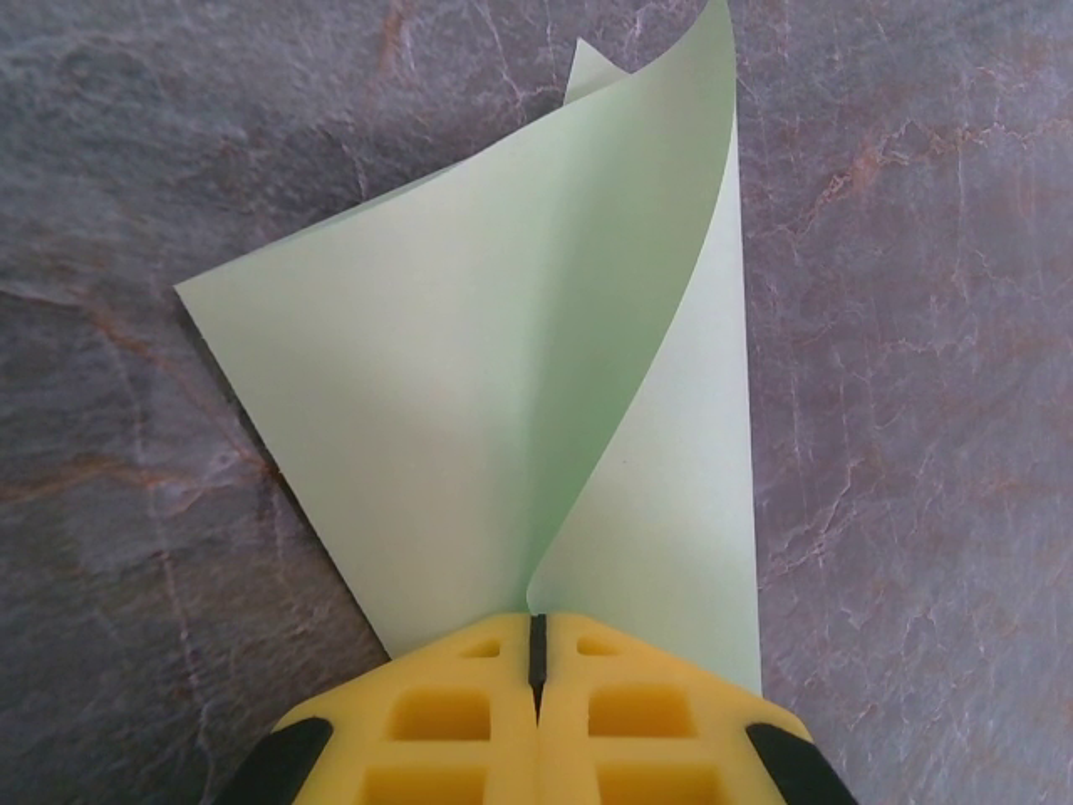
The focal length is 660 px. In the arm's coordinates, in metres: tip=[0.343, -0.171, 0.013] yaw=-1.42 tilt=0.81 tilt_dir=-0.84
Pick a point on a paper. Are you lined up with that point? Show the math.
Paper: at (487, 368)
Going straight down, the gripper lands at: (519, 640)
Gap right in the image ≈ -0.008 m
Gap up in the image ≈ 0.040 m
Image right, in the arm's axes = (cos(yaw), sin(yaw)) = (cos(-1.42), sin(-1.42)) = (0.150, -0.989)
Image up, in the arm's axes = (-sin(yaw), cos(yaw)) = (0.989, 0.150)
Move = gap right · image right + gap up · image up = -0.008 · (0.150, -0.989) + 0.040 · (0.989, 0.150) = (0.038, 0.014) m
Goal = tip + move = (0.343, -0.171) + (0.038, 0.014) = (0.381, -0.157) m
Length of the move = √(0.038² + 0.014²) = 0.040 m
Lined up (within 0.02 m)? 0.040 ≥ 0.02, so no
